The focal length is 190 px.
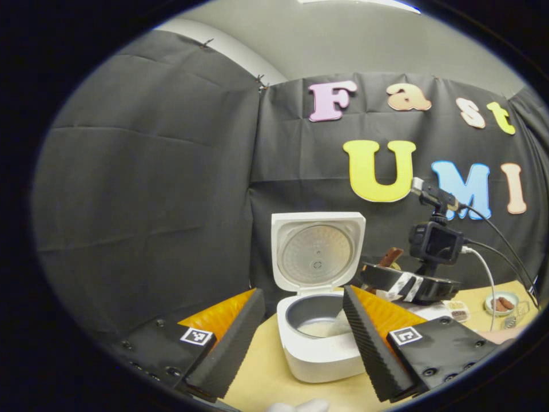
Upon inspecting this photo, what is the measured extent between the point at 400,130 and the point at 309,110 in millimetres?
551

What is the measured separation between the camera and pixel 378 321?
0.246ft

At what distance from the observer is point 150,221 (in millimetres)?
612

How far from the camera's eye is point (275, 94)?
42.88 inches

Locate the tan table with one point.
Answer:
(281, 383)

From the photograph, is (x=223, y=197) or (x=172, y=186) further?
(x=223, y=197)

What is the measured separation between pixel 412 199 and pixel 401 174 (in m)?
0.144

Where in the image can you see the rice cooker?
(319, 338)

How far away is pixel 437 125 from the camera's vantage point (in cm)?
57.1

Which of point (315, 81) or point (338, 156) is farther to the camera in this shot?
point (315, 81)

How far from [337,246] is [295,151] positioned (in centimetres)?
68.4

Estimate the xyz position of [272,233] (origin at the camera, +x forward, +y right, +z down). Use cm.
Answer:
(43.8, -0.6, 7.5)

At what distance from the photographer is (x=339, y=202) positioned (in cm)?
84.5

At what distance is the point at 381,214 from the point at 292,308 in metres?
0.622

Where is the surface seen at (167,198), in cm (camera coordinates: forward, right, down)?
(67.4, -45.5, -3.5)

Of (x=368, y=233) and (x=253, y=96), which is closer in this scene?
(x=368, y=233)

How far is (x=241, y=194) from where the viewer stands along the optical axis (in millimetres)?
1003

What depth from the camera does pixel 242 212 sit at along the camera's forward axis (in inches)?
39.29

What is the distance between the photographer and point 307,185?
0.920 meters
